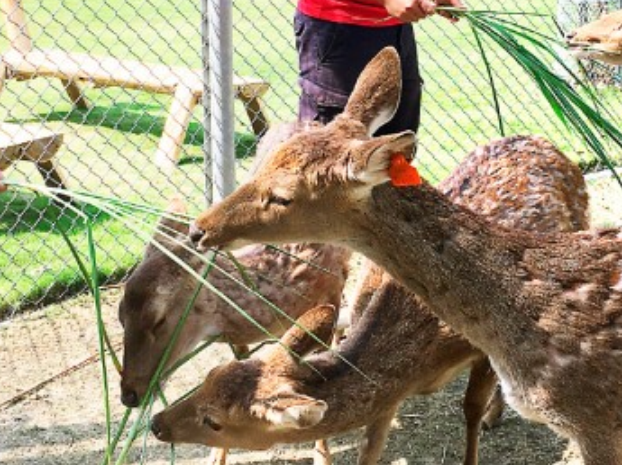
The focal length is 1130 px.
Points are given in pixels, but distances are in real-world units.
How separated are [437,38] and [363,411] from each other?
887cm

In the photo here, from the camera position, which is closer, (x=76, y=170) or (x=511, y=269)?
(x=511, y=269)

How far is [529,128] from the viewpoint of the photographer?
28.4 feet

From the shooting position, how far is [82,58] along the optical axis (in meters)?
9.00

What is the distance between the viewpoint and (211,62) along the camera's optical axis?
496 cm

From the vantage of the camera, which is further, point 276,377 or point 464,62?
point 464,62

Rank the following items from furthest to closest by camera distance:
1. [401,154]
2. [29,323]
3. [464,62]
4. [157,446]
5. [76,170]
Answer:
[464,62], [76,170], [29,323], [157,446], [401,154]

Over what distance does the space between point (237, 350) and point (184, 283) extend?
1.43 ft

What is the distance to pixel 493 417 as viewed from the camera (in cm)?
476

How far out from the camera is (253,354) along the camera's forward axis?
4180mm

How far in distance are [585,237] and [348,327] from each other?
120 centimetres

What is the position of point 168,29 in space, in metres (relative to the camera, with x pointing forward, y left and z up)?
(12.69, 1.60, 2.28)

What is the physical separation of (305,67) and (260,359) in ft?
4.12

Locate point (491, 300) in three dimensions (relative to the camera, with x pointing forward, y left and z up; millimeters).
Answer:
(3324, -529, -196)

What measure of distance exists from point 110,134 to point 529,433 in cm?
562

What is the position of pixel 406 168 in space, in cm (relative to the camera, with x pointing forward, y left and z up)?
(329, -28, 19)

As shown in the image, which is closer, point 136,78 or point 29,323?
point 29,323

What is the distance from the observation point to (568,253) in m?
3.44

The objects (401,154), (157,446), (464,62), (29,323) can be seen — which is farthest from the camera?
(464,62)

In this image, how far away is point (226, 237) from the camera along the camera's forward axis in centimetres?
336

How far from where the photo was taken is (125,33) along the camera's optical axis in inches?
488

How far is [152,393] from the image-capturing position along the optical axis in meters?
3.67

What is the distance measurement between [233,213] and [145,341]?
95cm
